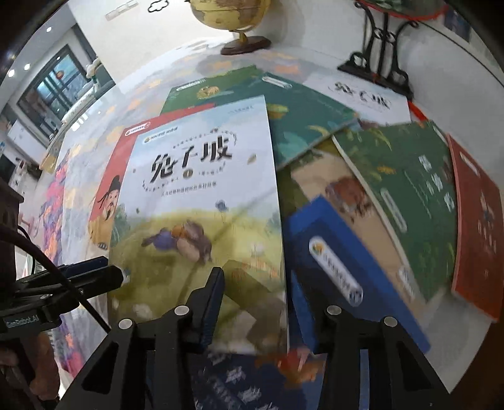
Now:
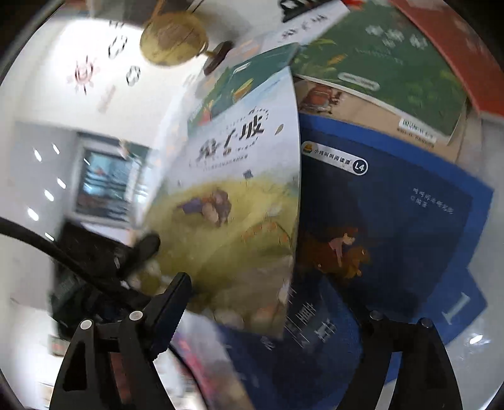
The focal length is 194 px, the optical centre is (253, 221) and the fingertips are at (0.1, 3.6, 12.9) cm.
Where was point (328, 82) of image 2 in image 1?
[367, 186]
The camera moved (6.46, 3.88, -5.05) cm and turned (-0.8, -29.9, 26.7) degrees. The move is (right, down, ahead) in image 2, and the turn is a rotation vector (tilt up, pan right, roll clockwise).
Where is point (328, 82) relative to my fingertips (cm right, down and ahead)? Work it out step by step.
Same point in image 1: (367, 186)
Lens distortion: noticeable, but triangulation still works here
With the camera's turn undone = (367, 186) rotated by (0.8, 29.9, -26.7) degrees = (526, 47)
Shift in x = 526 - 328 = 198 px
Pixels from centre = 526 - 253 = 273 px
Depth = (focal length * move right - pixels from centre * move ahead) / shift = (194 * 6.46 - 273 * (-5.05)) / 198 = (1253.24 - (-1378.65)) / 198 = 2631.89 / 198 = 13.3 cm
Right of the camera ~ 6.8 cm
Down from the camera ~ -12.7 cm
From the fingertips = (right, down, depth) - fingertips = (6.8, -12.7, 13.3) - (0.1, 3.6, 12.9) = (6.7, -16.3, 0.4) cm
If I closed now, would that point be between the fingertips? no
